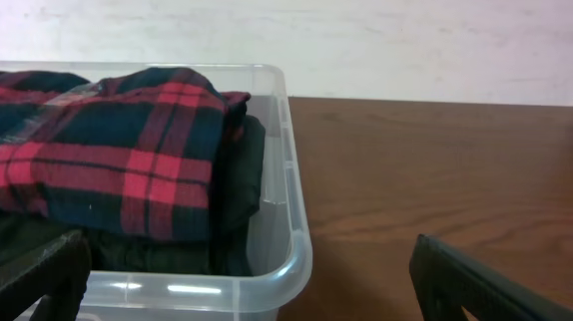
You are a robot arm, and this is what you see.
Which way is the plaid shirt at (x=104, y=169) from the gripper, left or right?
Left.
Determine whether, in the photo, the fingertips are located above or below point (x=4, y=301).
The fingertips appear above point (x=4, y=301) in the photo.
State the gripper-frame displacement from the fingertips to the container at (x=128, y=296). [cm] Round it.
About 5 cm left, 4 cm down and 2 cm forward.
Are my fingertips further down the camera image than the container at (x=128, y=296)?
No.
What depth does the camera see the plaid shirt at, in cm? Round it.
18 cm, roughly.
